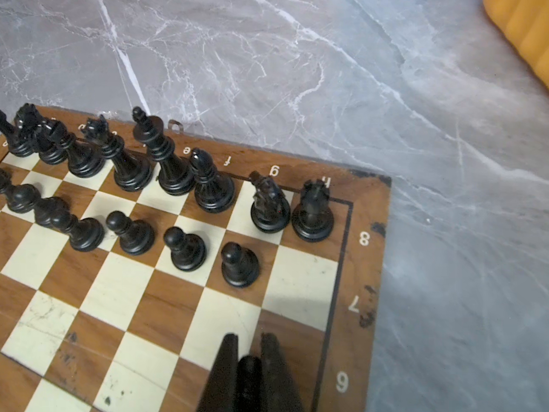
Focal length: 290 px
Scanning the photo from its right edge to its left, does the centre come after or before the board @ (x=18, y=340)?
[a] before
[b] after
a
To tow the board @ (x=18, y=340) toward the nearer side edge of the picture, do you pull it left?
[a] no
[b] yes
b
